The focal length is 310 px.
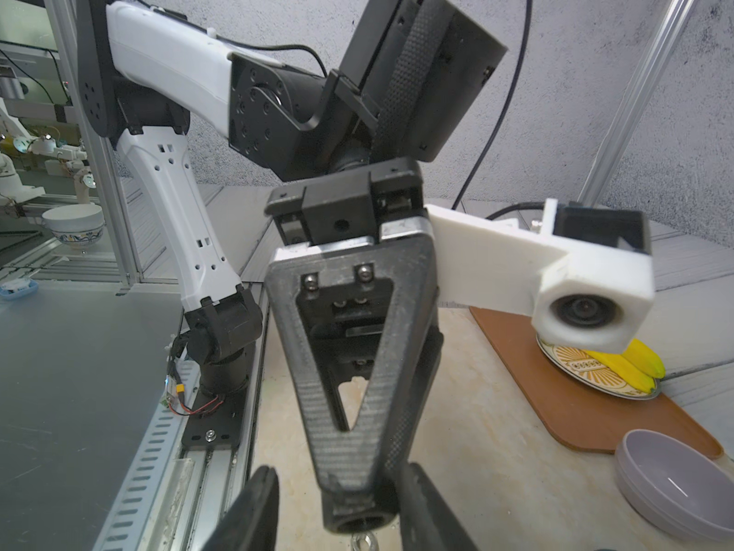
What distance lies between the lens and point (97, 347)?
440 mm

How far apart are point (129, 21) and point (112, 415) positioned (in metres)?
0.397

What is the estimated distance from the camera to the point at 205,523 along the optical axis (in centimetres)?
28.7

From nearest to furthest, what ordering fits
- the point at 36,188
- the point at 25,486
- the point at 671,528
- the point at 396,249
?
the point at 396,249 → the point at 25,486 → the point at 671,528 → the point at 36,188

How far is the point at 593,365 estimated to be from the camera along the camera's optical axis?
600 mm

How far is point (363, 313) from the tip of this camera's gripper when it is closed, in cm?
5.2

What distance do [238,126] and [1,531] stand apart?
0.404 meters

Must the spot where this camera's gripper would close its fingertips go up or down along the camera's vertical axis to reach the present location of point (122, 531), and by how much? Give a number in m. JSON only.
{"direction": "down", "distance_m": 0.172}

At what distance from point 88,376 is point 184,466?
0.209 m

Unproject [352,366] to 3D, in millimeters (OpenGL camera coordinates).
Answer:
(-7, -40, -140)

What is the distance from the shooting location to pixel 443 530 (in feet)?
0.212

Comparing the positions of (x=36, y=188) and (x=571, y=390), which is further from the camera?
(x=36, y=188)

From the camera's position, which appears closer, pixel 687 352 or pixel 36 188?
pixel 687 352

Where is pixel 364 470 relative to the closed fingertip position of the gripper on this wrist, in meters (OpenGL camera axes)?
(0.007, 0.006, 0.009)

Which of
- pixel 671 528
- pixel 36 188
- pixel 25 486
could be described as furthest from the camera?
pixel 36 188

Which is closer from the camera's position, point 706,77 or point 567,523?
point 567,523

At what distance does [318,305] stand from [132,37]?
0.313 meters

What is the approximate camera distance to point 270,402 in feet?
1.391

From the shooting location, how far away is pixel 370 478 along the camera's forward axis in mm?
82

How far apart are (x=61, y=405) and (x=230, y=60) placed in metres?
0.436

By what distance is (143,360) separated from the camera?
16.99 inches

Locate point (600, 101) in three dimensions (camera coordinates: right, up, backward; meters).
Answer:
(0.511, 0.355, -0.755)

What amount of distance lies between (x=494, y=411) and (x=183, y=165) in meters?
0.528

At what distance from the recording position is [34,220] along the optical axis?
28.98 inches

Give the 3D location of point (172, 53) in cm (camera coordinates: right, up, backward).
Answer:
(-16.2, 17.1, -25.2)

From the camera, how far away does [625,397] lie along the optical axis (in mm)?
530

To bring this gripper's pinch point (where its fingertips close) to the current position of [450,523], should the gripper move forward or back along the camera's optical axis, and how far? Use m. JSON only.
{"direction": "back", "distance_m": 0.025}
